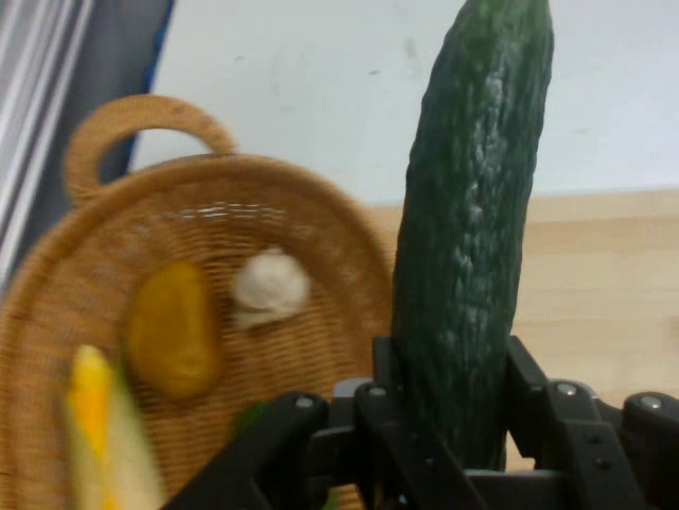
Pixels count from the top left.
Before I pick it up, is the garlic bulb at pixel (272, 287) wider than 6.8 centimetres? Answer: No.
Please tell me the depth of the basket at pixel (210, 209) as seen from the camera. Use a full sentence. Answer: Along the camera's viewing axis, the basket at pixel (210, 209) is 45.9 centimetres out.
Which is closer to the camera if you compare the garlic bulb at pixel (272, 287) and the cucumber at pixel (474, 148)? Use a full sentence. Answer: Comparing how far the garlic bulb at pixel (272, 287) and the cucumber at pixel (474, 148) are from the camera, the nearer is the cucumber.
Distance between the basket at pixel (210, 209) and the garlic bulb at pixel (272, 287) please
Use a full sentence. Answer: The basket at pixel (210, 209) and the garlic bulb at pixel (272, 287) are 7.9 centimetres apart.
